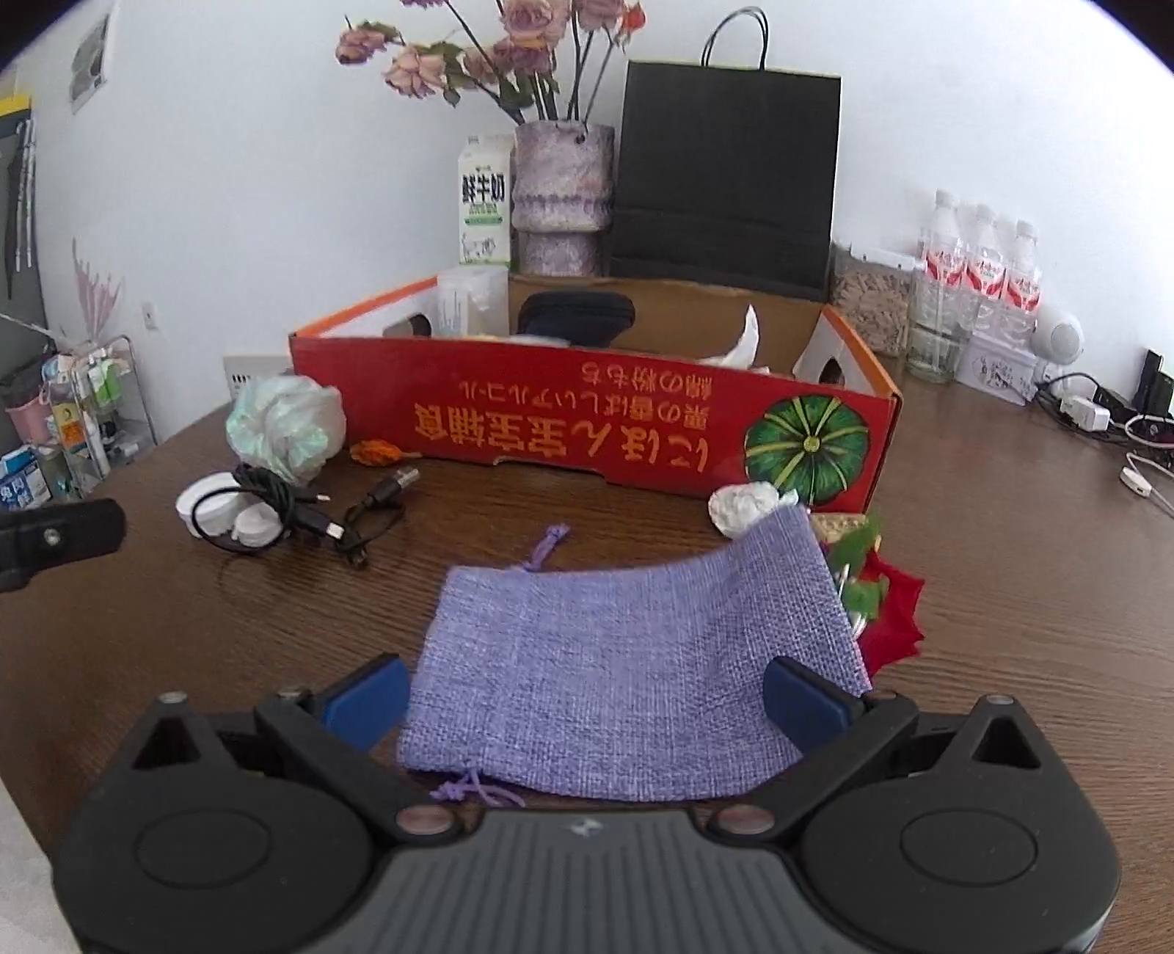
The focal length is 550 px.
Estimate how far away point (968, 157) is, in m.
0.452
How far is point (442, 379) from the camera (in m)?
0.263
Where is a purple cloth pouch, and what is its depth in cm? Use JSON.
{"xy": [621, 684], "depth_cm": 17.4}
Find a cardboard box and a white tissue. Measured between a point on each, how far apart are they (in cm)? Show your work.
Cardboard box: pixel (642, 415), depth ≈ 25.0 cm
White tissue: pixel (739, 505), depth ≈ 23.8 cm
Difference across the image ≈ 6.0 cm
Depth difference = 25.0 - 23.8 = 1.2 cm
Distance = sqrt(difference across the image^2 + depth difference^2) = sqrt(6.0^2 + 1.2^2) = 6.1 cm
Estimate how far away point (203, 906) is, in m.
0.033
